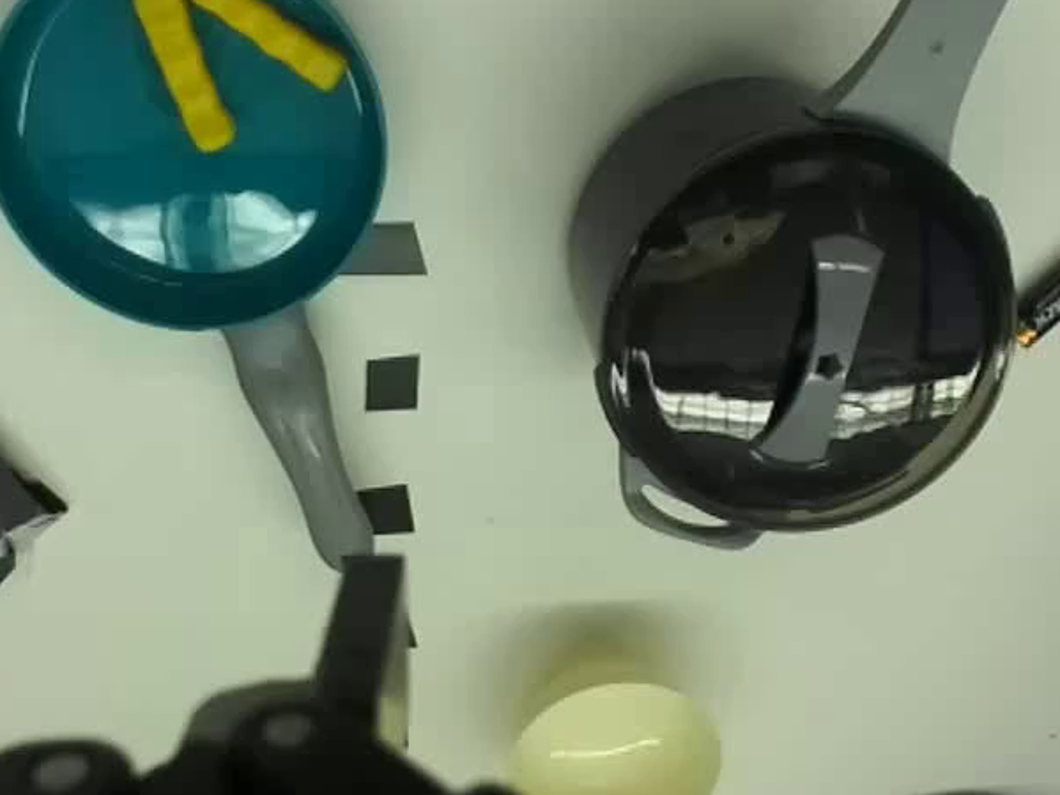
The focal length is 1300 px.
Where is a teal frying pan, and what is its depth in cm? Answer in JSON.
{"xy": [190, 236], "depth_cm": 40.4}
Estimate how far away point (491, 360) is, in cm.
44.0
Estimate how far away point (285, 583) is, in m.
0.473
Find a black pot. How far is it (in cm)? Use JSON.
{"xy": [788, 245], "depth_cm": 34.0}
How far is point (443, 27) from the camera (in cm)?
38.7
